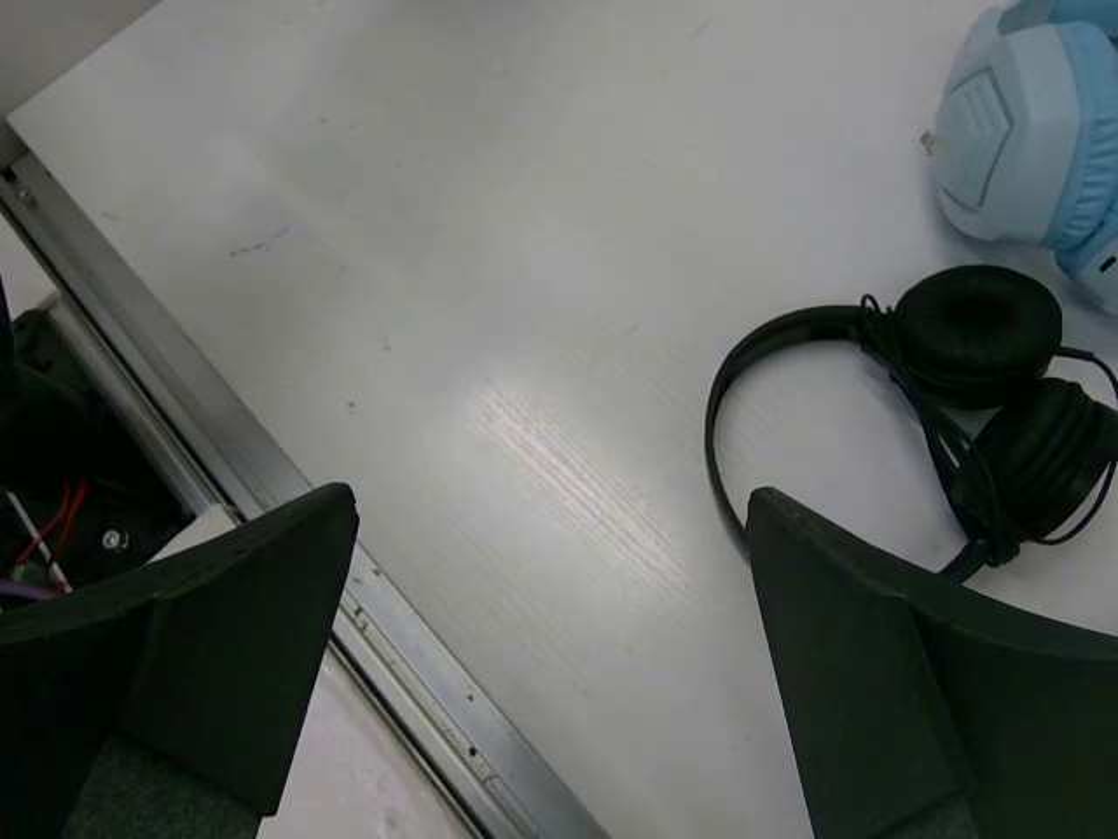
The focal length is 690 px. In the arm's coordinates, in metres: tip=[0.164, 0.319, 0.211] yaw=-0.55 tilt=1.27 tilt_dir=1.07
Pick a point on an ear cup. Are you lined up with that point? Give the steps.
Ear cup: at (980, 327)
Where the gripper would land if it went straight down: (634, 612)
Error right in the image ≈ 0.163 m
Error up in the image ≈ 0.114 m
Image right, in the arm's axes = (cos(yaw), sin(yaw)) = (cos(-0.55), sin(-0.55)) = (0.853, -0.523)
Image up, in the arm's axes = (-sin(yaw), cos(yaw)) = (0.523, 0.853)
Move = error right × image right + error up × image up = 0.163 × (0.853, -0.523) + 0.114 × (0.523, 0.853) = (0.199, 0.012) m
Goal = tip + move = (0.164, 0.319) + (0.199, 0.012) = (0.363, 0.331) m
Length of the move = √(0.199² + 0.012²) = 0.199 m
Lined up (within 0.02 m)? 0.199 ≥ 0.02, so no
